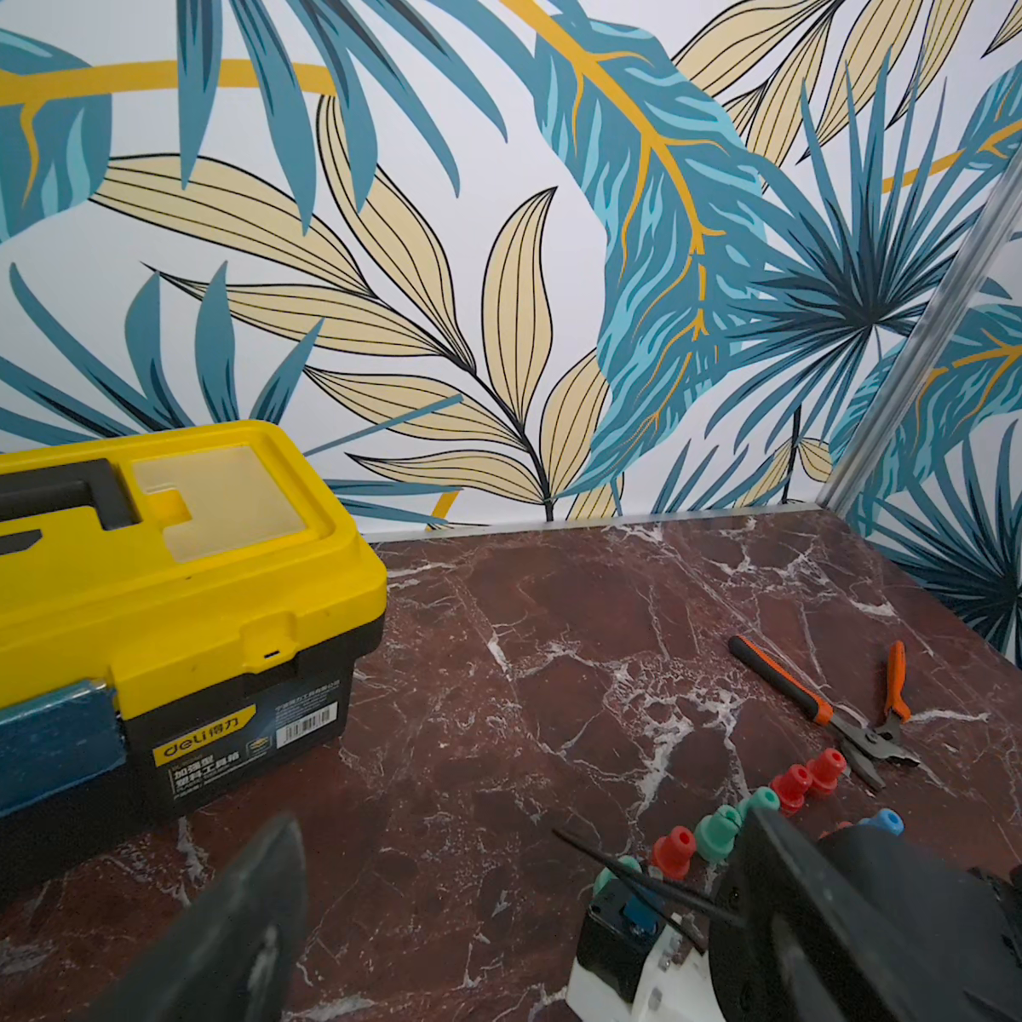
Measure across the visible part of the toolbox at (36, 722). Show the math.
True size: about 21.6 cm
Edges: (0, 455), (57, 872)
Size in the image = sqrt((57 - 0)^2 + (872 - 455)^2) = 421 px
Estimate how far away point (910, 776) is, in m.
0.53
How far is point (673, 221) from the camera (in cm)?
58.6
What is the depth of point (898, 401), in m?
0.86
